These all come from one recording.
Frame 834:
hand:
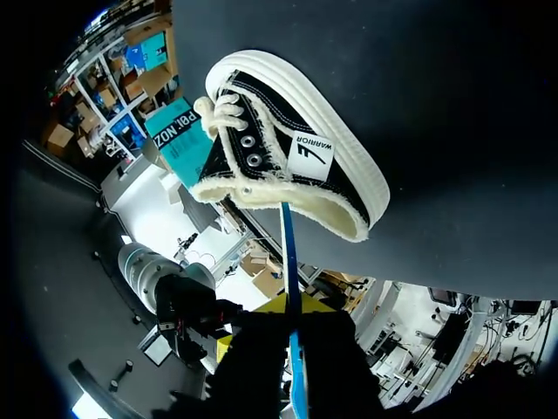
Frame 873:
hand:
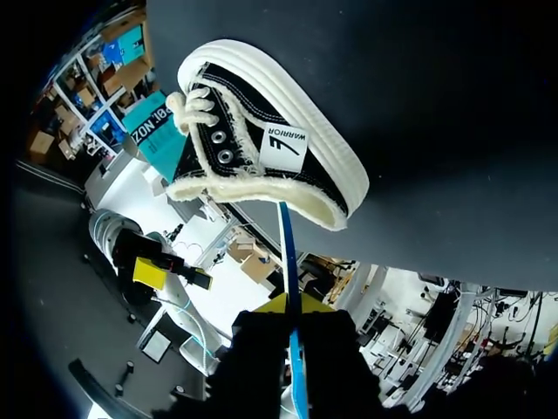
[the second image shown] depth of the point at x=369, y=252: 27.3 centimeters.
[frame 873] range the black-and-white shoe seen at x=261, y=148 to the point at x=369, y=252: 23.2 centimeters.
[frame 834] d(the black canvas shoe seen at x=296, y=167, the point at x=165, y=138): 45.3 centimeters.
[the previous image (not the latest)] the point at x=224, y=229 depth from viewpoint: 301.7 centimeters.
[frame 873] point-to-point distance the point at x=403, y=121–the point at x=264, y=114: 10.3 centimeters.
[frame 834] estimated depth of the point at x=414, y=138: 10.3 centimeters.
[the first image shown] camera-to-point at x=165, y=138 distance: 36.8 centimeters.
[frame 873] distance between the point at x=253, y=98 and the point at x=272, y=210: 35.1 centimeters.
